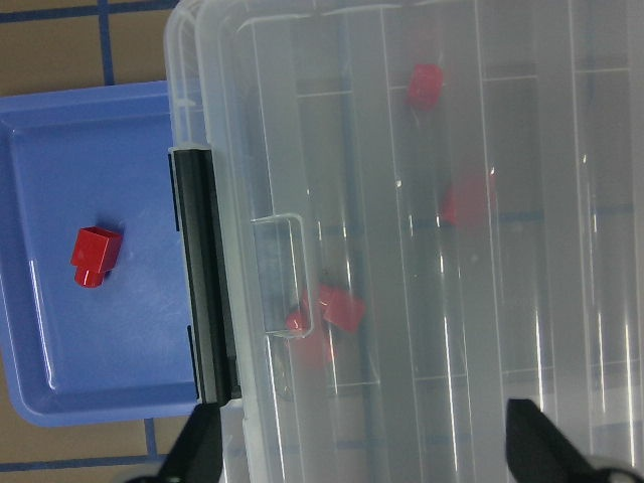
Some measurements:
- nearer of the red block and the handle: The handle
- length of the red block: 6.0 cm
